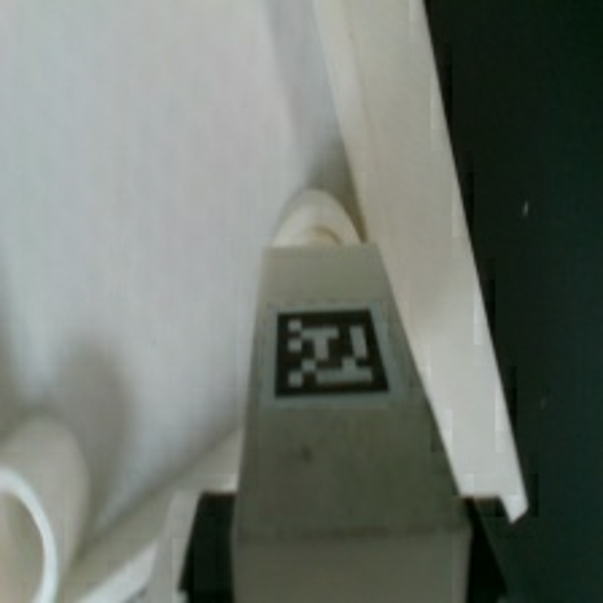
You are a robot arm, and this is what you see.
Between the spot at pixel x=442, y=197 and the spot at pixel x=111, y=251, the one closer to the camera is the spot at pixel x=442, y=197.
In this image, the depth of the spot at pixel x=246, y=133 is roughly 5.8 in.
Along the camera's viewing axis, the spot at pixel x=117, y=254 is 6.0 in out.
